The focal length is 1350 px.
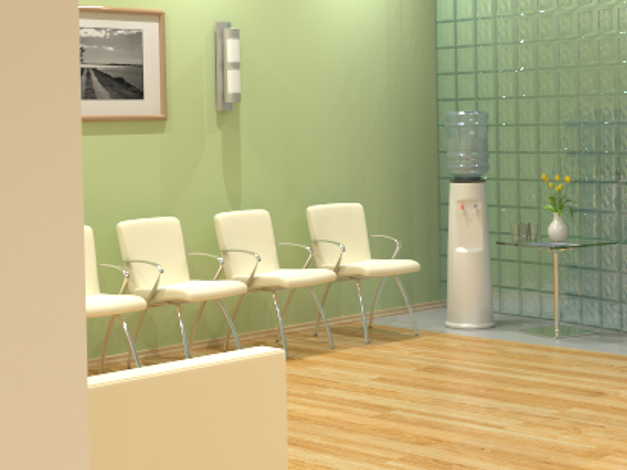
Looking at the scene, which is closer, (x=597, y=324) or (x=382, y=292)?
(x=597, y=324)

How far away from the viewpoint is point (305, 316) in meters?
9.51

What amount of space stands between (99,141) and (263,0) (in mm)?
1650

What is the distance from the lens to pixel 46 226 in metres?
3.13

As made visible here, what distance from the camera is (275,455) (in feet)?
14.0

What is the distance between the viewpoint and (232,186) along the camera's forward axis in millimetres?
8970

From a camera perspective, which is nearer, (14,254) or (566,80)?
(14,254)

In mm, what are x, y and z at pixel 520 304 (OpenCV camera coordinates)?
(1517, 504, 9919)

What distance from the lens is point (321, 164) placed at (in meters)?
9.55

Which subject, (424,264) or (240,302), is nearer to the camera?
(240,302)

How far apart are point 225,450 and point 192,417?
0.17m

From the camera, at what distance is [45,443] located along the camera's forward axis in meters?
3.16

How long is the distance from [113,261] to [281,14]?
7.03 ft

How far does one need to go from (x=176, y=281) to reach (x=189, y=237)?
467mm

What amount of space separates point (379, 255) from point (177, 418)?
20.0 ft

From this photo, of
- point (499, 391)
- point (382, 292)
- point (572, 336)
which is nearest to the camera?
point (499, 391)

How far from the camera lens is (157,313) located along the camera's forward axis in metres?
8.59

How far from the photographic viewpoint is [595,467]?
5.65 metres

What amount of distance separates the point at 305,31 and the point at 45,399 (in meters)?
6.51

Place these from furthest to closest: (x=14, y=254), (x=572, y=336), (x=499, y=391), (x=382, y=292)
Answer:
(x=382, y=292) > (x=572, y=336) > (x=499, y=391) > (x=14, y=254)

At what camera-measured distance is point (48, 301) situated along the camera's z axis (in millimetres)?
3148

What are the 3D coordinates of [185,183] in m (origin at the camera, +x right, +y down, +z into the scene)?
(-0.82, -0.33, 8.69)

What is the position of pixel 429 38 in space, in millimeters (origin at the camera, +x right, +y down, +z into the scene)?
(892, -1507, 10313)
